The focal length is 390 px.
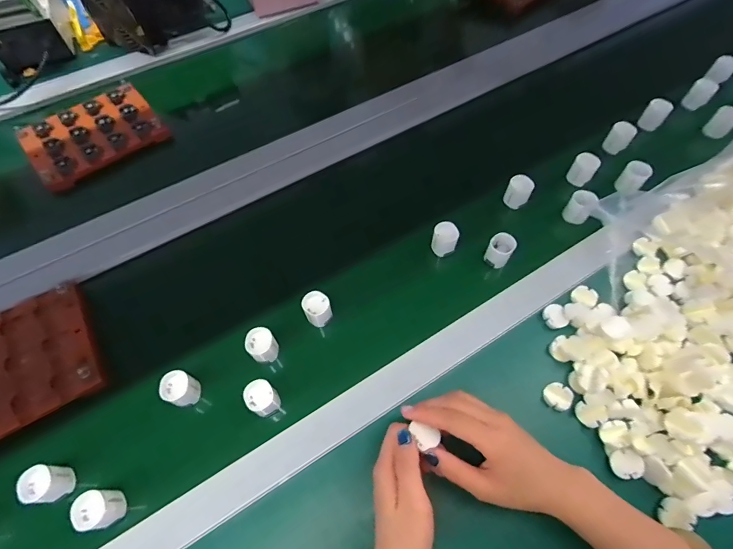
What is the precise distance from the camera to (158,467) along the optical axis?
1.450ft

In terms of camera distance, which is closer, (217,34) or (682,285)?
(682,285)

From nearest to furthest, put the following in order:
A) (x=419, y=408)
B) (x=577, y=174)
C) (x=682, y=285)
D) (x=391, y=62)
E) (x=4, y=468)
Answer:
(x=419, y=408)
(x=4, y=468)
(x=682, y=285)
(x=577, y=174)
(x=391, y=62)

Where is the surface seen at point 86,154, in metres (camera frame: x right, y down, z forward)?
(-0.418, -0.180, 0.581)

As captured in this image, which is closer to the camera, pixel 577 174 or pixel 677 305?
pixel 677 305

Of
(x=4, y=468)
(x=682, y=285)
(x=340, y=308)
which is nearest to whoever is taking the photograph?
(x=4, y=468)

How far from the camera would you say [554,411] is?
404 millimetres

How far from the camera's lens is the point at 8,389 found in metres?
0.422

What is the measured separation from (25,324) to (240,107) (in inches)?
24.93

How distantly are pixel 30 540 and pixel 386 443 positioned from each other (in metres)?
0.394

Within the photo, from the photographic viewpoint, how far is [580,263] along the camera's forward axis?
0.477 meters

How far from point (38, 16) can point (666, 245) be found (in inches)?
38.92

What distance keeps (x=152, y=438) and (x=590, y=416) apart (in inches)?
18.87

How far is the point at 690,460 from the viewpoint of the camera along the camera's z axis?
354 millimetres

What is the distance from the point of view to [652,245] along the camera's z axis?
0.482 metres

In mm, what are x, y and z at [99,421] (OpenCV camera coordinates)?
(-294, 162, 428)

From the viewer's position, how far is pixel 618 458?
1.209 ft

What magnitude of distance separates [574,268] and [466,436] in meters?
0.280

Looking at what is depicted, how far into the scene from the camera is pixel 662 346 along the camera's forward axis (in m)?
0.400

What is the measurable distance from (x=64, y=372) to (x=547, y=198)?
665 millimetres

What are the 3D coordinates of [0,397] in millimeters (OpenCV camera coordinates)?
(-394, 132, 418)

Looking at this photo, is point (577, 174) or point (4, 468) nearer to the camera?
point (4, 468)

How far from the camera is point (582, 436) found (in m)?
0.387
